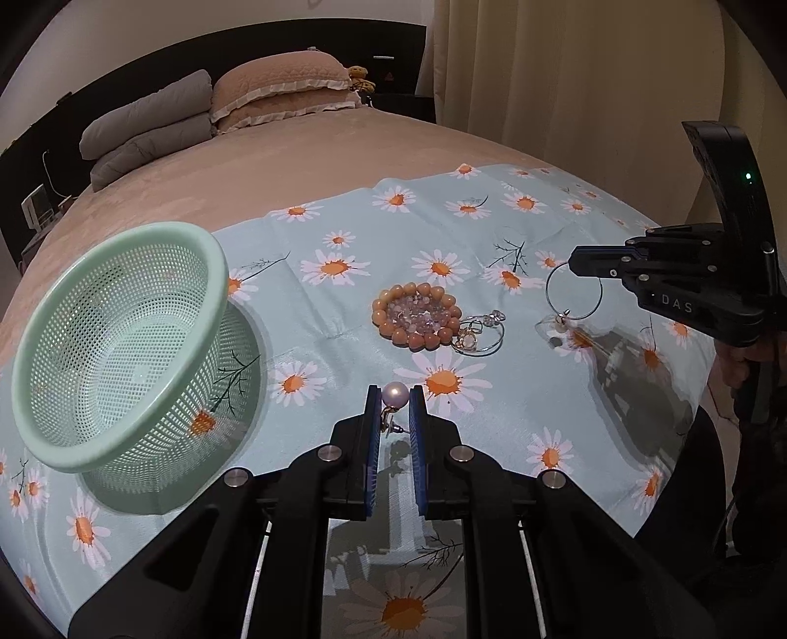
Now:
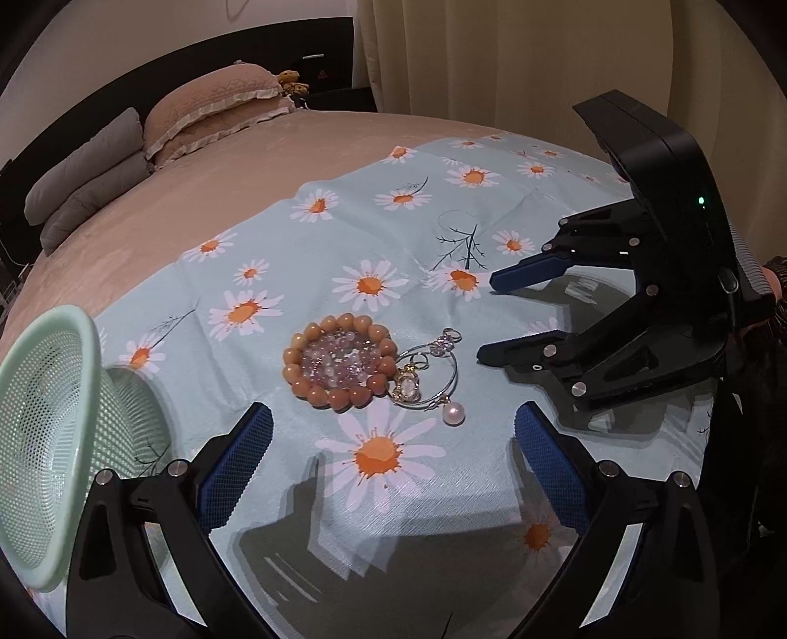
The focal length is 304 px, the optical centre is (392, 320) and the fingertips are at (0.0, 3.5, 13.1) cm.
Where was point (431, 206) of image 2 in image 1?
[490, 220]
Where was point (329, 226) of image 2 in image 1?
[407, 218]
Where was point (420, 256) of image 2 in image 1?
[480, 255]
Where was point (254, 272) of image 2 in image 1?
[342, 239]
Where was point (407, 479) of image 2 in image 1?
[464, 399]
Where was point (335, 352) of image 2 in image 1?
[412, 310]
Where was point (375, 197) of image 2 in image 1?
[445, 203]
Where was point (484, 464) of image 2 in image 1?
[520, 397]
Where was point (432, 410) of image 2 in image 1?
[484, 358]
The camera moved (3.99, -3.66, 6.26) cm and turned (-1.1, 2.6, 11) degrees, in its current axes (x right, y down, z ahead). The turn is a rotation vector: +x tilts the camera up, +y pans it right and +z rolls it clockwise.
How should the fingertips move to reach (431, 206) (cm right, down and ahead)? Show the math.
Same point in image 1: (490, 220)
Lens distortion: too large to triangulate
Estimated depth ≈ 29.3 cm
Right of the camera ≈ 3.9 cm
Down from the camera ≈ -11.6 cm
Offset = (right, down, depth) - fingertips = (3.9, -11.6, 29.3) - (0.0, 3.5, 13.1) = (3.9, -15.1, 16.2) cm
Would the fingertips close on that exact spot? no
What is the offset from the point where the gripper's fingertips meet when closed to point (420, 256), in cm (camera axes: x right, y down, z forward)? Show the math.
Same point in image 1: (480, 255)
Lens distortion: too large to triangulate
Estimated depth ≈ 24.8 cm
Right of the camera = (x - centre x) * depth / focal length = (420 - 392) * 24.8 / 304 = 2.3 cm
Down from the camera = (y - centre y) * depth / focal length = (256 - 320) * 24.8 / 304 = -5.2 cm
Offset = (right, down, depth) - fingertips = (2.3, -5.2, 24.8) - (0.0, 3.5, 13.1) = (2.3, -8.7, 11.7) cm
Would the fingertips close on that exact spot? no
